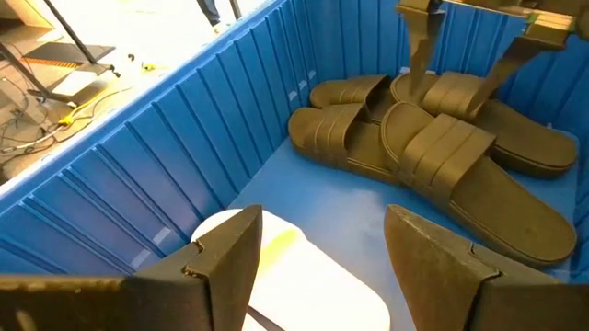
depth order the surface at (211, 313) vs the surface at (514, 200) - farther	the surface at (514, 200)
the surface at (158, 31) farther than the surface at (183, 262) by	332 centimetres
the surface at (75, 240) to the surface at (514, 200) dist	44 centimetres
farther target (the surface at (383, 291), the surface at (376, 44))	the surface at (376, 44)
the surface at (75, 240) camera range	26 centimetres
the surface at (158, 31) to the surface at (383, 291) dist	389 centimetres
